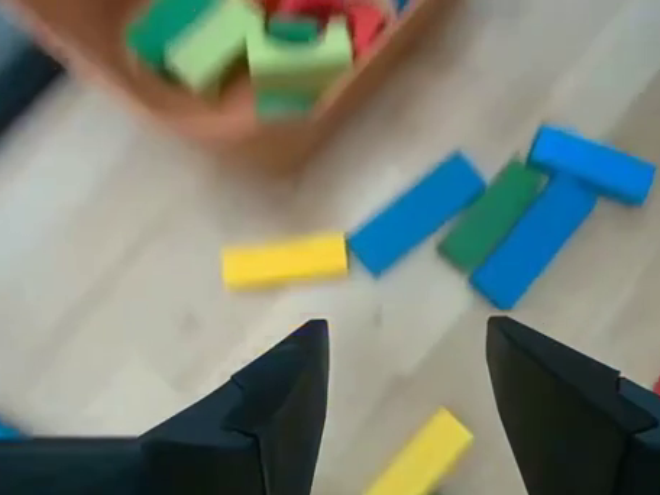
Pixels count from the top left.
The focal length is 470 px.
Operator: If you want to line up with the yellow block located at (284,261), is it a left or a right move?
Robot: Left
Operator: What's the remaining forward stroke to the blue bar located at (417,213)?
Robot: 18.7cm
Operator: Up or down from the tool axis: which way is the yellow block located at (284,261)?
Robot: Down
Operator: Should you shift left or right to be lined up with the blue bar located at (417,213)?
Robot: Right
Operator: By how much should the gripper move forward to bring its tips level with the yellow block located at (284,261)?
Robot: 17.3cm
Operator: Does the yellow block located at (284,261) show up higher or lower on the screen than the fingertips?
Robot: Higher
